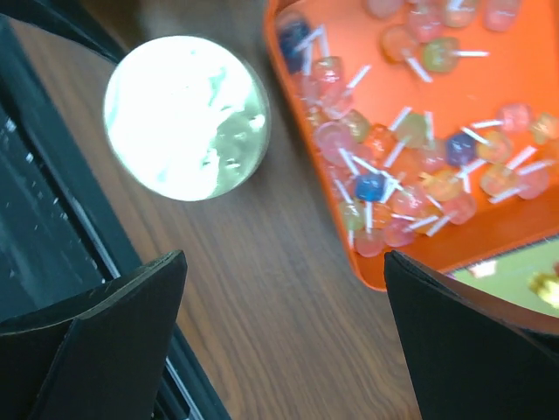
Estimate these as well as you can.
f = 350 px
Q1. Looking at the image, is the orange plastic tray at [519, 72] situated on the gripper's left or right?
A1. Confirmed: right.

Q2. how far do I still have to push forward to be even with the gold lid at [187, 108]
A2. 0.070 metres from the fingertips.

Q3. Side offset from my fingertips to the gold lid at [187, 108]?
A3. I'd say 0.049 metres to the left.

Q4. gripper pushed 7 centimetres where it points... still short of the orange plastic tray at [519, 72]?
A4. yes

